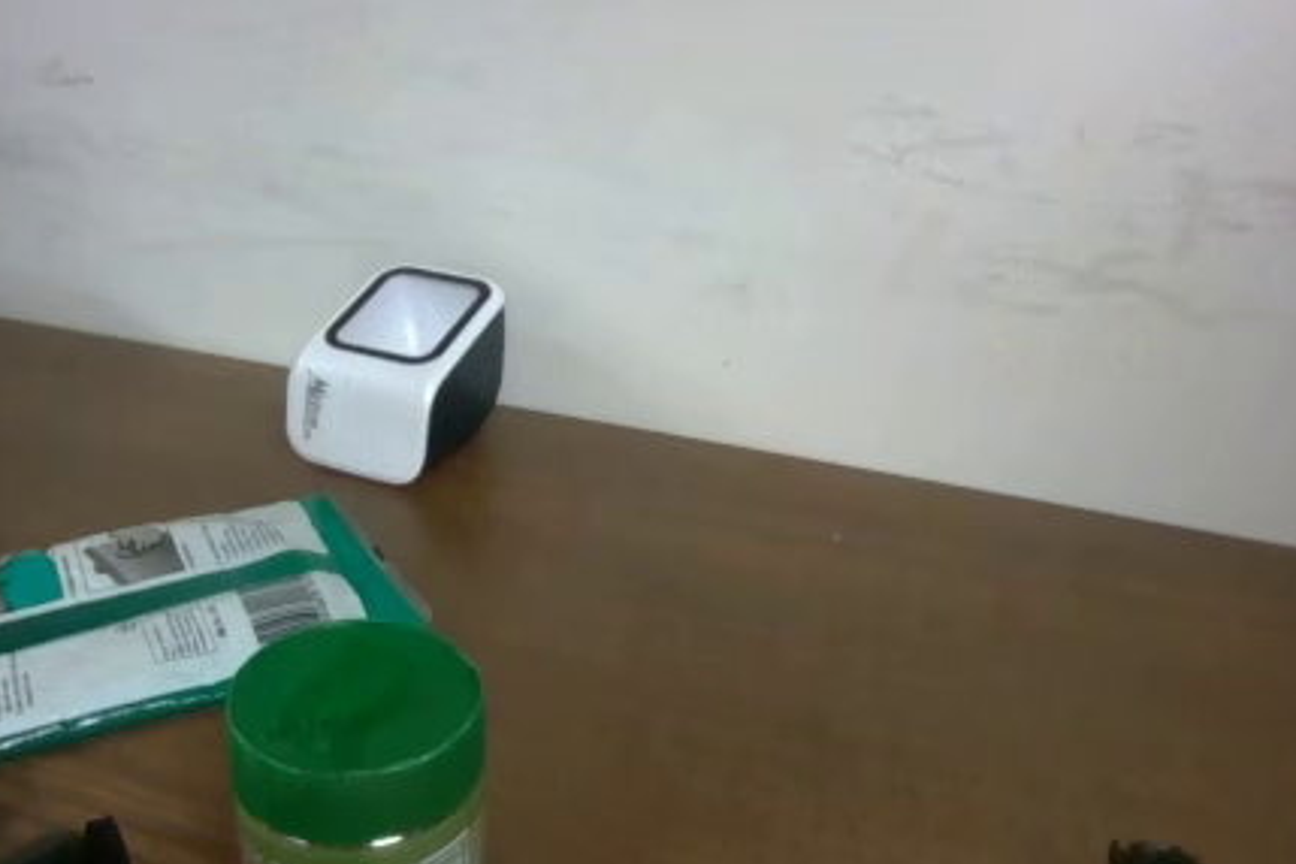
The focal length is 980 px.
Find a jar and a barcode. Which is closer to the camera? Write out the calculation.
Jar: at (354, 723), depth ≈ 24.8 cm
Barcode: at (282, 596), depth ≈ 40.8 cm
Compare the depths: 24.8 < 40.8
Closer to the camera: jar
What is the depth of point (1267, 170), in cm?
49.5
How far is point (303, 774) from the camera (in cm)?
23.3
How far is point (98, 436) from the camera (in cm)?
56.7
